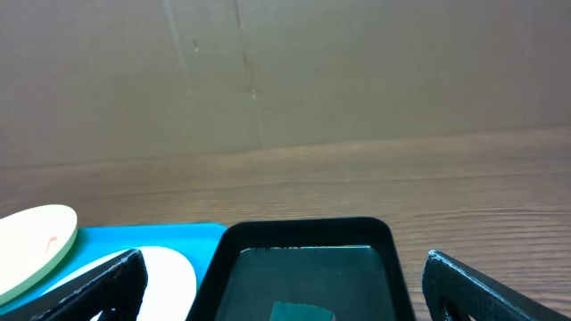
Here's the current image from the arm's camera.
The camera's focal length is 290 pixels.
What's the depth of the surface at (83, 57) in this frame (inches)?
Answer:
24.6
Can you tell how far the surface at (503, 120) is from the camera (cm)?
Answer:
56.9
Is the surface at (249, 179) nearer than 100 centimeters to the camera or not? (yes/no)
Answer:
yes
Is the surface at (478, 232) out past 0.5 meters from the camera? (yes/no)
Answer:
no
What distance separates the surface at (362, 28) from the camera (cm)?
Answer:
53.3
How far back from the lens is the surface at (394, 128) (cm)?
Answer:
60.3
